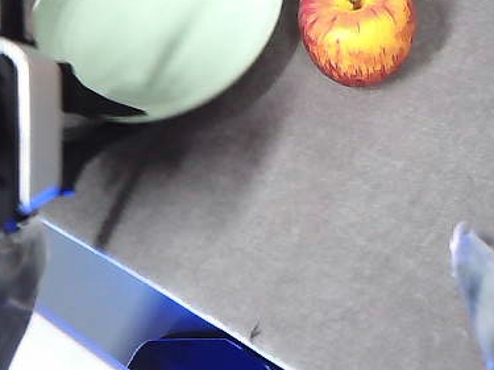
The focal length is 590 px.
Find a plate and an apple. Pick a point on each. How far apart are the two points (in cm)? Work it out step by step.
Plate: pixel (169, 3), depth ≈ 47.1 cm
Apple: pixel (356, 19), depth ≈ 34.0 cm
Gap across the image ≈ 13.1 cm
Depth gap = 47.1 − 34.0 = 13.1 cm
Straight-line distance = √(gap across the image² + depth gap²) = √(13.1² + 13.1²) = 18.5 cm
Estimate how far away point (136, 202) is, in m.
0.408
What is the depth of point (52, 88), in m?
0.275
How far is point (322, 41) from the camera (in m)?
0.348
